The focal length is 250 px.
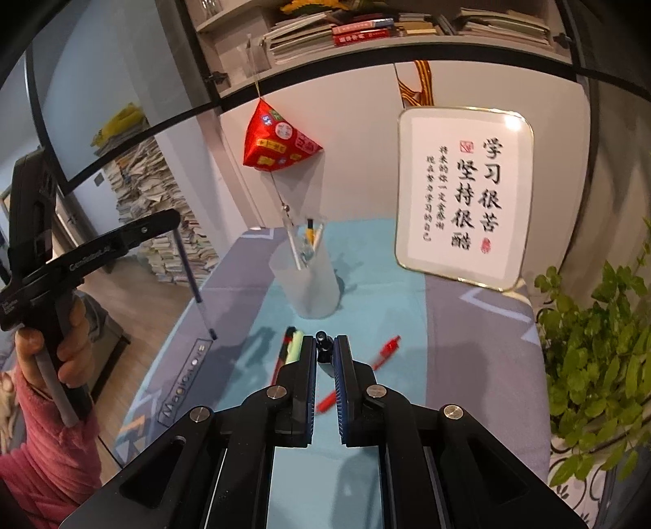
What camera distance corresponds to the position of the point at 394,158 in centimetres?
56.9

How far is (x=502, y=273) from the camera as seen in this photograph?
27.7cm

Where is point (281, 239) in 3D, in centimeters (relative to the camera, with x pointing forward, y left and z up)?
(53.3, 9.2, 8.4)

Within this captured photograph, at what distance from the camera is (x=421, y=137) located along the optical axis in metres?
0.287

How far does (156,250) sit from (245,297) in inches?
51.39

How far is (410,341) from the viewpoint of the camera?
284 millimetres

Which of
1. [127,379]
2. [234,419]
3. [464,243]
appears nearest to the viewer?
[234,419]

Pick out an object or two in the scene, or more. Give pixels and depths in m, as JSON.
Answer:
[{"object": "table", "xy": [468, 325], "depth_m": 0.271}, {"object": "pen cup", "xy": [304, 280], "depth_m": 0.298}, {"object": "black pen", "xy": [322, 346], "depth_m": 0.119}]

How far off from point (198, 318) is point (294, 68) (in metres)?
0.628

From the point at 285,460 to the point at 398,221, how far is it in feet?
1.130

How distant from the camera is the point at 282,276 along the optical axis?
0.300m

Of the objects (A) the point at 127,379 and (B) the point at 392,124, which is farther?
(A) the point at 127,379

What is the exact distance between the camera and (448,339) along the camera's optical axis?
0.878ft

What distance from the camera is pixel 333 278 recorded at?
0.337m

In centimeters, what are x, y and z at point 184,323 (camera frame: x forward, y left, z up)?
(41.4, 26.2, -8.5)

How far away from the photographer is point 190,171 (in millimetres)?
696

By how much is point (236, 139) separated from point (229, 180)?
0.137 metres

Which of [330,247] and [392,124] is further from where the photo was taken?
[392,124]
